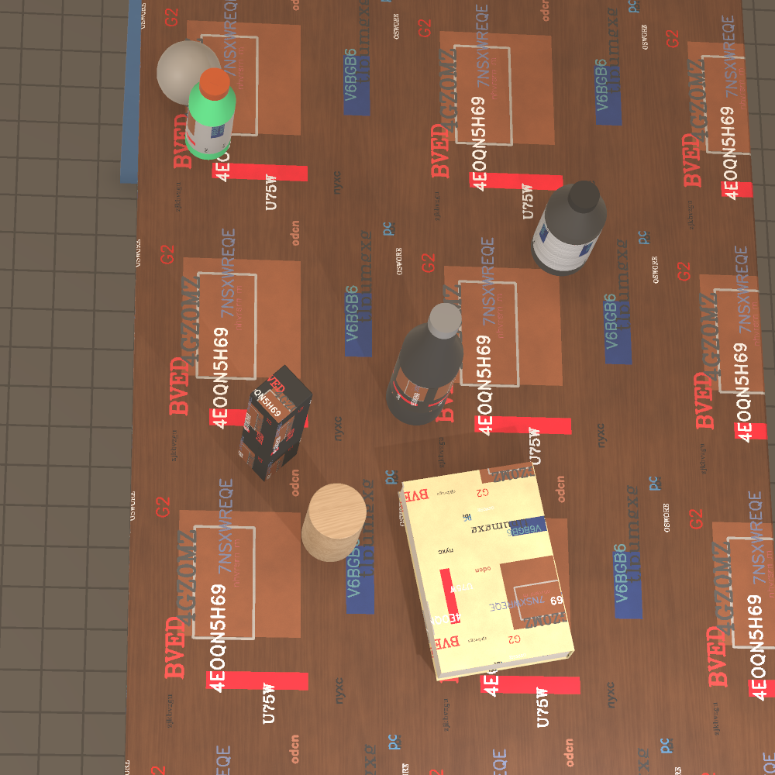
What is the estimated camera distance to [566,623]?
8.678 feet

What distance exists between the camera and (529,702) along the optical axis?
2.651 metres

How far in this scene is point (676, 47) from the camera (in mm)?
2905

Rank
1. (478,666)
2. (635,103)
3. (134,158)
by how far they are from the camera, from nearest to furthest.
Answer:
1. (478,666)
2. (635,103)
3. (134,158)

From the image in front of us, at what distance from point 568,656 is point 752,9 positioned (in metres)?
1.430

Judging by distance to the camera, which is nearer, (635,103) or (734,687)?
(734,687)

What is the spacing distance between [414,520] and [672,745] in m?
0.336

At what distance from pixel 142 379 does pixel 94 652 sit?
0.771m

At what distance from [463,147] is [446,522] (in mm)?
422

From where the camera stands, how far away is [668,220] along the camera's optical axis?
2.837 meters

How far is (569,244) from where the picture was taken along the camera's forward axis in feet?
8.928

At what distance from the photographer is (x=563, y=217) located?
8.850 feet

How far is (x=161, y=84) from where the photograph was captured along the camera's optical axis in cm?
278.0

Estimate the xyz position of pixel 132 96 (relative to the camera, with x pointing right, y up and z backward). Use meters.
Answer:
(-0.316, 0.361, -3.351)

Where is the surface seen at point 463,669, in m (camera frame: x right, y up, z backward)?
(0.074, -0.273, -2.618)

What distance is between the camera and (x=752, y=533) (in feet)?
8.971

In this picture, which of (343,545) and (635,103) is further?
(635,103)

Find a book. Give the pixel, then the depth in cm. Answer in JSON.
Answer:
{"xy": [485, 570], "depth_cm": 265.3}
